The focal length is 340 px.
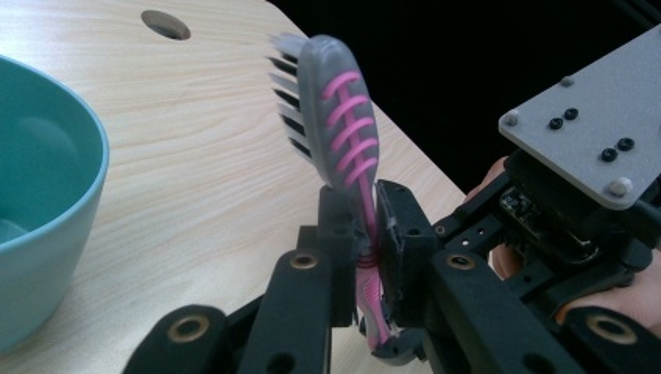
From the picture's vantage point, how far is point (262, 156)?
31.6cm

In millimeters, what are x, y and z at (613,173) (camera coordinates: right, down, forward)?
(95, -5, 113)

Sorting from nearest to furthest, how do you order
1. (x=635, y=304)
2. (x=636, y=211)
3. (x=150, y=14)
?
(x=636, y=211) → (x=635, y=304) → (x=150, y=14)

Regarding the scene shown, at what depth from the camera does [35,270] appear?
103 mm

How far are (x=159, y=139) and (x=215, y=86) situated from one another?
4.11 inches

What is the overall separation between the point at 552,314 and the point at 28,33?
0.39m

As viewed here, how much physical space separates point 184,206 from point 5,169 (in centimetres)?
10.2

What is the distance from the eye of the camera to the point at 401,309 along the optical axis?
0.08 m

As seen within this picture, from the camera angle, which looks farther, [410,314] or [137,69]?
[137,69]

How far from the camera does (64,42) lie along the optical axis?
0.27m

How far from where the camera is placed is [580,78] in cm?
13.5

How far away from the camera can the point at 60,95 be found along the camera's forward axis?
128mm

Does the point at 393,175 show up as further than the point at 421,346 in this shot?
Yes

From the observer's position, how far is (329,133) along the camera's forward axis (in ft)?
0.29

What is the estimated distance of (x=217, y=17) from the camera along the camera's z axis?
0.43 m

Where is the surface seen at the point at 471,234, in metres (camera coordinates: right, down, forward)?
(0.075, 0.025, 0.181)

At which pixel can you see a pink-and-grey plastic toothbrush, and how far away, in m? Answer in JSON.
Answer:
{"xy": [346, 141], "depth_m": 0.090}

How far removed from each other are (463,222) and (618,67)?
9.4 cm
